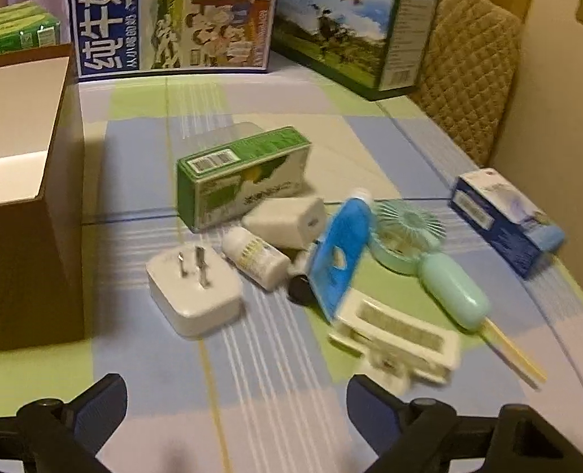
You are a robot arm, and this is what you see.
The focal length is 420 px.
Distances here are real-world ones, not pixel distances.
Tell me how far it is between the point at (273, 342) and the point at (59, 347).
The distance is about 14 cm.
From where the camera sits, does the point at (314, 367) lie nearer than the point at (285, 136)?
yes
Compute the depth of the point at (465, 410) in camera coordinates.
Its depth is about 25 cm.
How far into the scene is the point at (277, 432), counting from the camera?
22 cm or so.
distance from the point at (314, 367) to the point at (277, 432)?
Approximately 5 cm.
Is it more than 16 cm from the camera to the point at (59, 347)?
yes
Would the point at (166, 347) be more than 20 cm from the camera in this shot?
yes
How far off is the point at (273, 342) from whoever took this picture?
The point at (273, 342) sits about 27 cm away.
